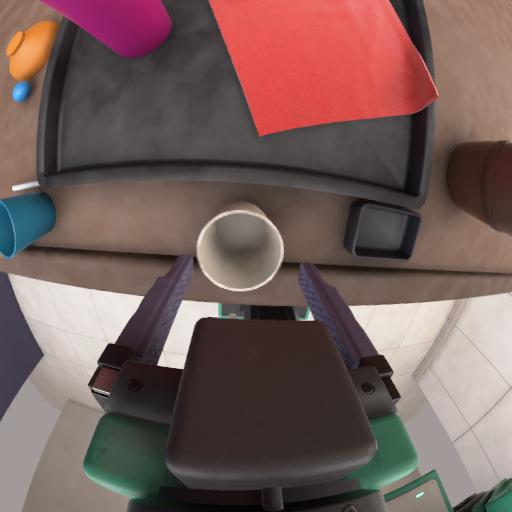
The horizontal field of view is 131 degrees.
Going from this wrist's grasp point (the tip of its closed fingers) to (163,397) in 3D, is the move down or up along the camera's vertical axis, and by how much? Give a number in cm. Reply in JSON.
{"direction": "down", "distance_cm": 2.7}

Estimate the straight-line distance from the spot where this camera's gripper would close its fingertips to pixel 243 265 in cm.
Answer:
3.8

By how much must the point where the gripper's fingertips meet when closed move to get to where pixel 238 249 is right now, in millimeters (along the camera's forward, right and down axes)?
(60, -11, -16)

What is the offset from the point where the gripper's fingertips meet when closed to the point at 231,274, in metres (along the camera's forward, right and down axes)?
(0.022, -0.014, 0.006)

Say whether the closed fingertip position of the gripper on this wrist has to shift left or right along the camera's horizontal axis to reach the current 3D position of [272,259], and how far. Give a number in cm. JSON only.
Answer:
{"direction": "right", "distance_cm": 2.1}

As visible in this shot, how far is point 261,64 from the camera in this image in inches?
6.09

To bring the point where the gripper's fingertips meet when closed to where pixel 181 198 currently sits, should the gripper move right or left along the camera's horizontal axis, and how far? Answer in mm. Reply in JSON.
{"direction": "left", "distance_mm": 68}

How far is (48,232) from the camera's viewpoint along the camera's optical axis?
20.4cm

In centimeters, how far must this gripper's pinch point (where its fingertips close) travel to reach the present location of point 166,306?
7.7

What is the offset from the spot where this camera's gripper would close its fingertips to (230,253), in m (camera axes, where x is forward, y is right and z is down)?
(0.055, -0.018, -0.012)

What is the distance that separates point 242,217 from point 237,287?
0.244 feet

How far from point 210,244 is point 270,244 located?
0.053 meters

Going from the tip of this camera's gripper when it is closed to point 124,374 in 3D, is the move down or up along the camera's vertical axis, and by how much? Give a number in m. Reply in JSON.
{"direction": "down", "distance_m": 0.025}

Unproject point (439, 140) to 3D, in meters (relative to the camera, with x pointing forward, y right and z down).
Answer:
(0.193, 0.237, -0.149)

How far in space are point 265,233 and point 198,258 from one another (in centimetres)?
8.4

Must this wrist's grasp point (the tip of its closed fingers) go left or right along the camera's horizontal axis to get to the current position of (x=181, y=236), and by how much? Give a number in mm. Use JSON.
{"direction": "left", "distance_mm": 72}

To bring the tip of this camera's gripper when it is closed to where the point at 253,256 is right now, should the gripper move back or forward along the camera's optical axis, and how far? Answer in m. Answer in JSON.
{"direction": "forward", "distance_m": 0.048}

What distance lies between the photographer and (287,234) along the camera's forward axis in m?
0.234

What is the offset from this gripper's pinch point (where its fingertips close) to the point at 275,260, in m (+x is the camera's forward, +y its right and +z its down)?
(0.007, 0.022, -0.006)

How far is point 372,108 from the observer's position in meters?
0.171
